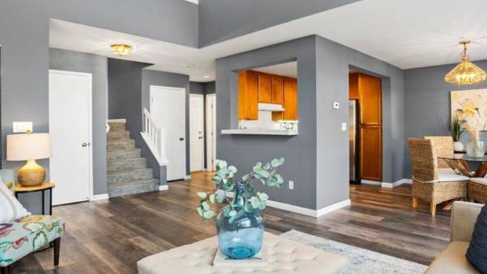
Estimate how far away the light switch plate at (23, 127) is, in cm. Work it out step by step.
Edge pixels: (12, 127), (33, 127)
True size ≈ 22.3 cm
Size in the image = 33 − 12 = 21 px
Focal length ≈ 330 px
Depth = focal length × true size / size in the image = 330 × 22.3 / 21 = 350.4 cm
